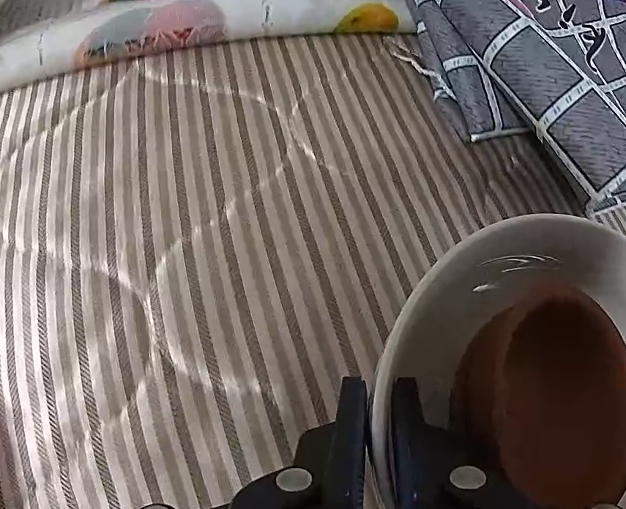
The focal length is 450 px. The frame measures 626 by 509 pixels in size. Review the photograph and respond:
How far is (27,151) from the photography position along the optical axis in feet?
0.599

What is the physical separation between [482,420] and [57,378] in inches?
5.56

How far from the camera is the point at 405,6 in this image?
23.2cm

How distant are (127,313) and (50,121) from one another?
114 mm

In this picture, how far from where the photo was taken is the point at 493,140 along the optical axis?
22.5 centimetres

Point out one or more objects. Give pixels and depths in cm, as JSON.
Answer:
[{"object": "fruit-print mat", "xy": [252, 17], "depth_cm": 21.4}, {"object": "small brown dish", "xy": [567, 398], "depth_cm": 11.0}, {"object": "white plate", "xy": [559, 266], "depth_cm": 12.9}, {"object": "folded grey checked cloth", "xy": [567, 61], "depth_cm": 17.1}]

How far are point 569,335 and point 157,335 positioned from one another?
0.446 feet

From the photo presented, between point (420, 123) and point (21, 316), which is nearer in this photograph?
point (21, 316)

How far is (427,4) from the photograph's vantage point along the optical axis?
0.209 meters

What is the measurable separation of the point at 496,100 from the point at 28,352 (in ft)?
0.790

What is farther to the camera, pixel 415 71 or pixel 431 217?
pixel 415 71

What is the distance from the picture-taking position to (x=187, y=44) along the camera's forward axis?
217 millimetres

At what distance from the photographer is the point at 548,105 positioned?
17.5 cm

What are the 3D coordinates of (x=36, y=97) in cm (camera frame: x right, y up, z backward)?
(-15.0, 8.4, -19.8)

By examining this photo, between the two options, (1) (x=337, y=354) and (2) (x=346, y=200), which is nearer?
(1) (x=337, y=354)

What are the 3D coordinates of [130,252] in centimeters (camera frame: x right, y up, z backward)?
(-7.2, 0.1, -16.7)

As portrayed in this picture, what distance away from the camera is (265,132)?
20.3 cm

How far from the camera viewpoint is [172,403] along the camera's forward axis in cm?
14.3
